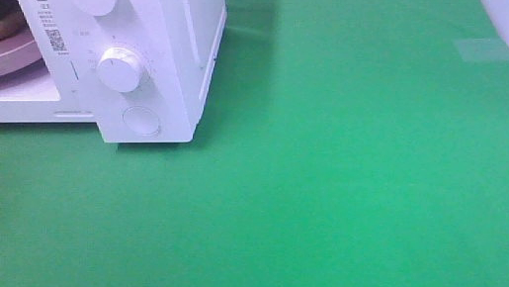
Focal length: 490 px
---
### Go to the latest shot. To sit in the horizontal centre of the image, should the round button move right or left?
right

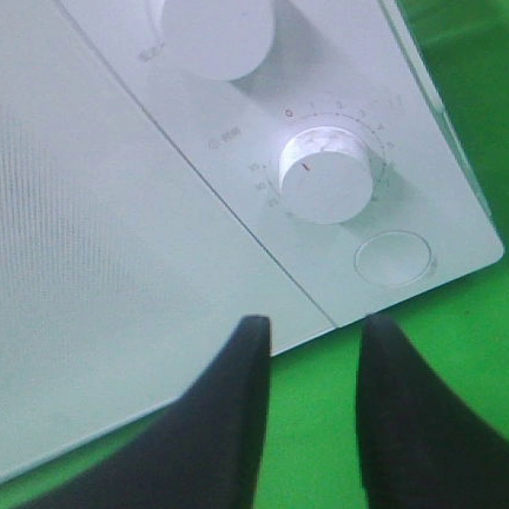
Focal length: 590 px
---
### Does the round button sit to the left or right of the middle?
right

